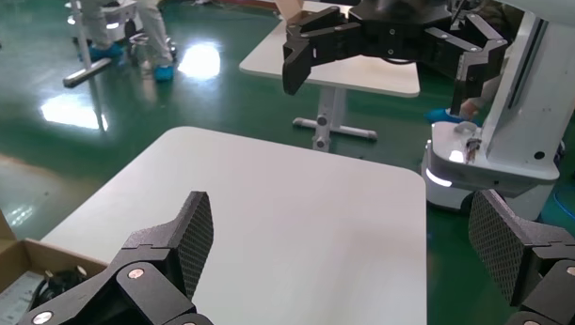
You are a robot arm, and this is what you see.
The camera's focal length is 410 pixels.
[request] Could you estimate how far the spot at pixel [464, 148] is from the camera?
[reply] 5.5 feet
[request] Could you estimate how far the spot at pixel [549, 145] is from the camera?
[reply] 4.9 feet
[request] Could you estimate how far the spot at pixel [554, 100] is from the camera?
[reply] 4.6 feet
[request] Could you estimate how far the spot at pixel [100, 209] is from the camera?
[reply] 2.3 feet
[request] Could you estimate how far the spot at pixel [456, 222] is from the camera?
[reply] 5.7 feet
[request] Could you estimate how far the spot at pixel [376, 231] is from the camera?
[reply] 2.3 feet
